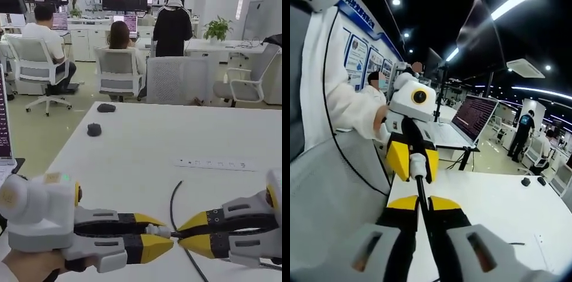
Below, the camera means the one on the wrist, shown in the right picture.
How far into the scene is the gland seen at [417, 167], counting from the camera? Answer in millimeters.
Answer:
Around 136 millimeters
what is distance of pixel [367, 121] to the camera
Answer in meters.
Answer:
Around 0.252 meters
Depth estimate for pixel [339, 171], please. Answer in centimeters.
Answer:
Around 21.1 centimeters
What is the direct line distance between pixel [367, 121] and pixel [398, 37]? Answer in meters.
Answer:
Around 3.852 meters
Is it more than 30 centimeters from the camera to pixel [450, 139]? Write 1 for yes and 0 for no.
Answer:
1
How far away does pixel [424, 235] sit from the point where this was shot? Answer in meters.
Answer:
Around 0.268 meters
